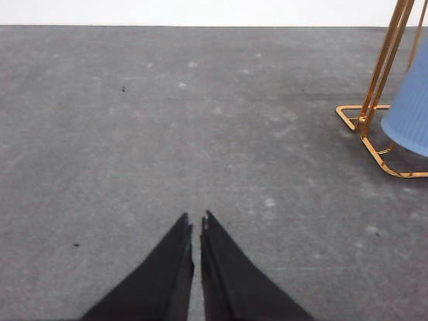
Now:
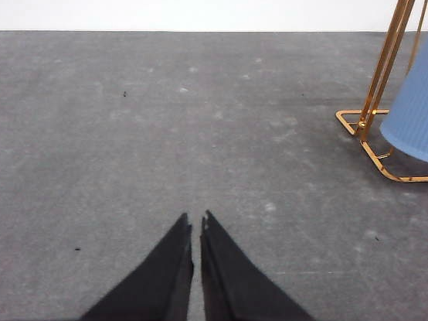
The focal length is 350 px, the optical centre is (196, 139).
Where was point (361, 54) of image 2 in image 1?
[361, 49]
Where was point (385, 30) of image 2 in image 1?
[386, 25]
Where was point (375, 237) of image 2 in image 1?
[376, 232]
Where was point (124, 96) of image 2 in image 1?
[123, 91]
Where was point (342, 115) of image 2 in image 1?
[342, 110]
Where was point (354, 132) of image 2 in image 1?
[354, 127]
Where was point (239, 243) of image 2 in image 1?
[239, 238]
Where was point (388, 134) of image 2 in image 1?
[388, 129]
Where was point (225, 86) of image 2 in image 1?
[225, 81]
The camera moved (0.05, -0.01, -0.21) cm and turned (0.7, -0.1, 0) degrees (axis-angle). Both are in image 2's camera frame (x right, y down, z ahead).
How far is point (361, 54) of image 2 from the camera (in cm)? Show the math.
Same point in image 1: (361, 49)
Lens distortion: small
With the camera's turn undone = (361, 49) rotated by (-0.7, 0.1, 0) degrees = (361, 53)
Shift in y = 53 - 54 = -1 px, too small to triangulate
Depth by eye ~ 60.7 cm
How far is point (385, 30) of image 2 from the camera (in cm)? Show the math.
Same point in image 1: (386, 25)
Lens distortion: small
With the camera's turn undone = (386, 25) rotated by (-0.7, 0.1, 0) degrees = (386, 30)
Shift in x = 386 - 385 = 1 px, too small to triangulate
Depth by eye ~ 72.3 cm
